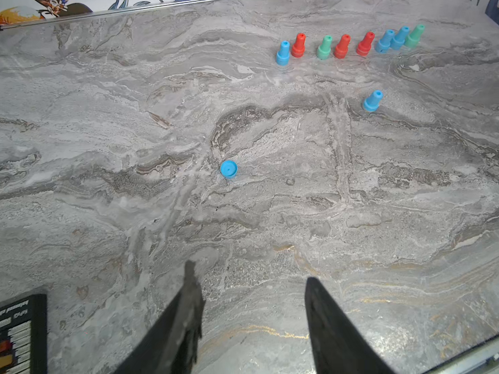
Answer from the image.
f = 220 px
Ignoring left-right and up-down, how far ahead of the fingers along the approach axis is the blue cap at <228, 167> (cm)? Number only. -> 24.4
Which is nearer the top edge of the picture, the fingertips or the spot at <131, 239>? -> the spot at <131, 239>
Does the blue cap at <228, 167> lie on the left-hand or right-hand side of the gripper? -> left
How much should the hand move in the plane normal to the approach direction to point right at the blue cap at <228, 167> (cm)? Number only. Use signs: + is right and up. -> -3.9, -7.3
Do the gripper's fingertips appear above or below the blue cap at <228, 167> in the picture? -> below
